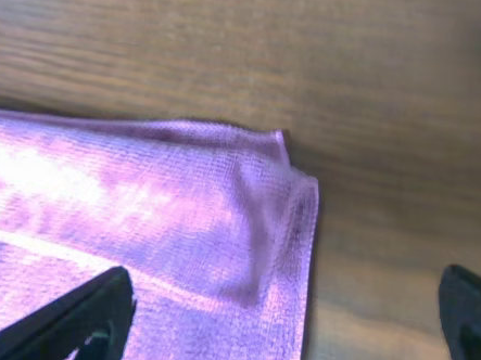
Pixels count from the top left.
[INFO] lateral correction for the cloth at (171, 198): left
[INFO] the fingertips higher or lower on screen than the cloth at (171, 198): lower
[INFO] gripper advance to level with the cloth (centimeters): 7
